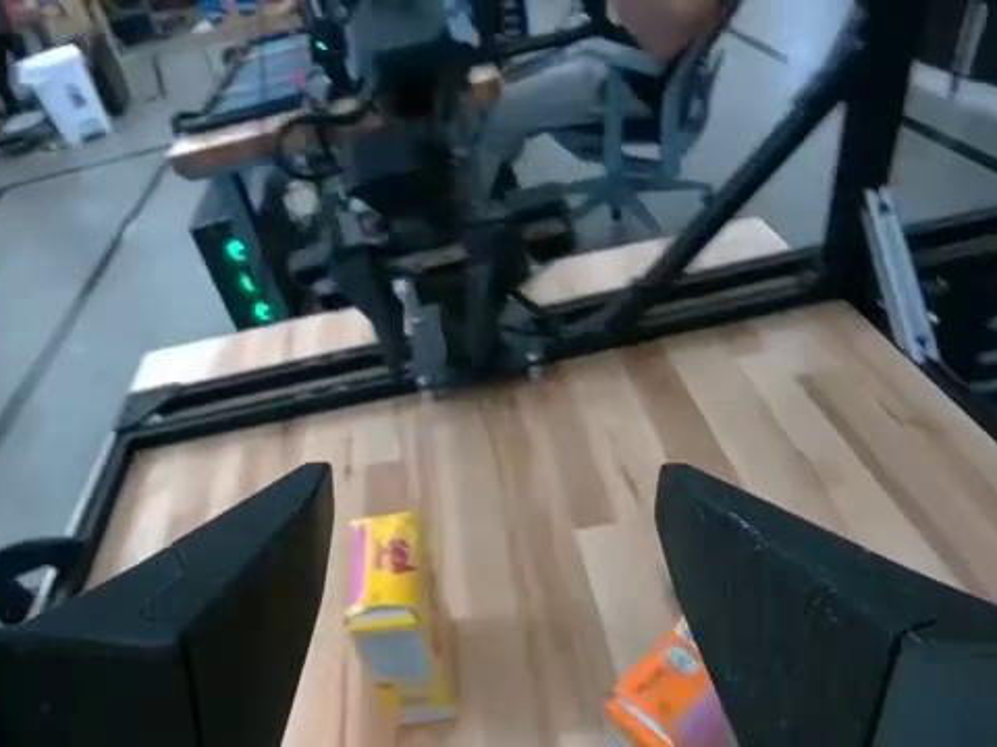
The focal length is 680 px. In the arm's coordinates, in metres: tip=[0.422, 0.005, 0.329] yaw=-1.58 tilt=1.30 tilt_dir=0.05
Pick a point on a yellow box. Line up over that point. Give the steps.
Yellow box: at (391, 609)
Going straight down, the gripper lands: below the picture
Gap right in the picture ≈ -0.086 m
Gap up in the picture ≈ 0.135 m
Picture right, in the arm's axes = (cos(yaw), sin(yaw)) = (cos(-1.58), sin(-1.58)) = (-0.009, -1.000)
Picture up, in the arm's axes = (-sin(yaw), cos(yaw)) = (1.000, -0.009)
Move = gap right · picture right + gap up · picture up = -0.086 · (-0.009, -1.000) + 0.135 · (1.000, -0.009) = (0.136, 0.085) m
Target = tip + move = (0.422, 0.005) + (0.136, 0.085) = (0.558, 0.090) m
Distance to move = √(0.136² + 0.085²) = 0.160 m
Lined up before moving (within 0.02 m)? 0.160 ≥ 0.02, so no
